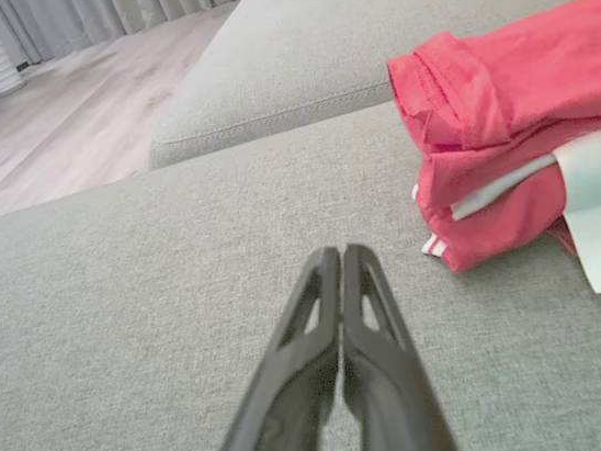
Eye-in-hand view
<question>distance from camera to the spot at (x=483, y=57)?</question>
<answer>0.236 m.</answer>
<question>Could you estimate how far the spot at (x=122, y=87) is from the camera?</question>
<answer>2.440 m.</answer>
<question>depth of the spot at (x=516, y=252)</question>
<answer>0.216 m.</answer>
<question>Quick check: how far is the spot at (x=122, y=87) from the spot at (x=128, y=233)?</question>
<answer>2.289 m.</answer>
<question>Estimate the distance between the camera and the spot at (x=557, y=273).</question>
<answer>0.201 m.</answer>
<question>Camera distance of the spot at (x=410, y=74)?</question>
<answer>0.247 m.</answer>
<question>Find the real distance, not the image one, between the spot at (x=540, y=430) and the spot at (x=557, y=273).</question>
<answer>0.066 m.</answer>
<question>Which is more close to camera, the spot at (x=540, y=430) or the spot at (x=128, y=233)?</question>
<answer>The spot at (x=540, y=430).</answer>
